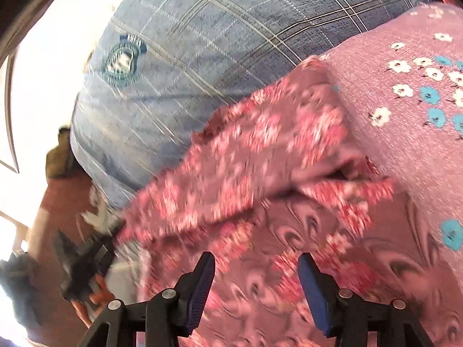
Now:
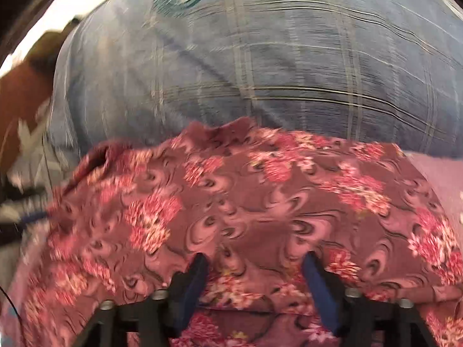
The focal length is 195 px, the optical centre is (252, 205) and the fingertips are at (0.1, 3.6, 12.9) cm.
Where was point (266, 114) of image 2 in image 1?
[233, 94]
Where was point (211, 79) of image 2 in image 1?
[187, 100]
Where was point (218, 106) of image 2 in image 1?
[204, 110]
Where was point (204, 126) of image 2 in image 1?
[196, 132]
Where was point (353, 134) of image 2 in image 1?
[297, 61]
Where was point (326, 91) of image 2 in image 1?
[253, 52]
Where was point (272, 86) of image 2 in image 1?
[222, 77]
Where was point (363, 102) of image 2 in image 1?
[282, 38]
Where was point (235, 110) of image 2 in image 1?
[215, 105]
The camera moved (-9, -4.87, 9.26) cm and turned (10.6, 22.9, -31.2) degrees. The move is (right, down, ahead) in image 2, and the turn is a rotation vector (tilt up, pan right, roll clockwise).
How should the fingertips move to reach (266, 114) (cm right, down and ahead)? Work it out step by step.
In image 1: (233, 94)
Lens distortion: too large to triangulate
Depth by eye ≈ 26.2 cm
Right of the camera ≈ 2.1 cm
Down from the camera ≈ -13.2 cm
Offset = (right, down, depth) - fingertips = (2.1, -13.2, 26.2) - (0.1, 3.6, 12.9) = (2.0, -16.8, 13.3) cm
If I closed now, would that point be between the fingertips? no
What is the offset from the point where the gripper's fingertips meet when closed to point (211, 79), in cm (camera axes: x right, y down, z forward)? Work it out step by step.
In image 1: (187, 100)
Lens distortion: too large to triangulate
Depth by eye ≈ 24.7 cm
Right of the camera ≈ -6.2 cm
Down from the camera ≈ -19.0 cm
Offset = (right, down, depth) - fingertips = (-6.2, -19.0, 24.7) - (0.1, 3.6, 12.9) = (-6.3, -22.6, 11.8) cm
If I closed now, would that point be between the fingertips? no
